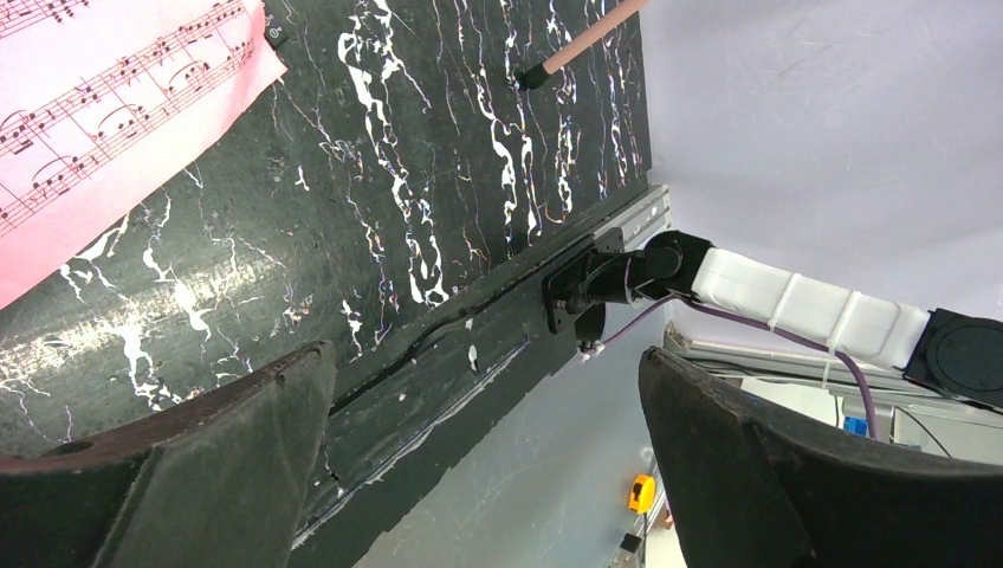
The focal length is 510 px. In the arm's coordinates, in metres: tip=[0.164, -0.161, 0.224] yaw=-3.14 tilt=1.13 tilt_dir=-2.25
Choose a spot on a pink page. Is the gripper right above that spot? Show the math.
Pink page: at (134, 76)
Spot straight below the gripper: (174, 298)
Error right in the image ≈ -0.022 m
Error up in the image ≈ 0.105 m
Image right, in the arm's axes = (cos(yaw), sin(yaw)) = (cos(-3.14), sin(-3.14)) = (-1.000, -0.002)
Image up, in the arm's axes = (-sin(yaw), cos(yaw)) = (0.002, -1.000)
Move = error right × image right + error up × image up = -0.022 × (-1.000, -0.002) + 0.105 × (0.002, -1.000) = (0.022, -0.105) m
Goal = tip + move = (0.164, -0.161) + (0.022, -0.105) = (0.186, -0.266) m
Length of the move = √(0.022² + (-0.105)²) = 0.107 m
Lined up (within 0.02 m)? 0.107 ≥ 0.02, so no
